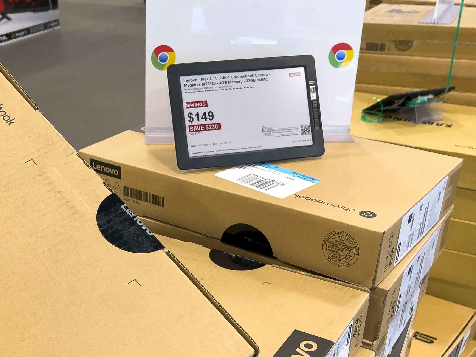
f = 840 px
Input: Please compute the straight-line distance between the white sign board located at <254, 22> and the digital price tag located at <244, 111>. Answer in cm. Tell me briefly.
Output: About 11.2cm apart.
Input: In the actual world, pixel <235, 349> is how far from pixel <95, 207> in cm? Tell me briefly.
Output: Somewhere around 17.6cm.
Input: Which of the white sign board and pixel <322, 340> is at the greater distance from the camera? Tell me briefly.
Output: The white sign board is further away.
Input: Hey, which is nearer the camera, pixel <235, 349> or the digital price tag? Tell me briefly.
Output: Pixel <235, 349> is nearer.
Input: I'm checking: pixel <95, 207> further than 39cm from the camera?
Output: Yes.
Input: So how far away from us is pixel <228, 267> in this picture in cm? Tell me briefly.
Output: It's roughly 92.6cm from the lens.
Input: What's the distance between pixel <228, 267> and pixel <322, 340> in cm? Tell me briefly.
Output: Best guess: 15.3cm.
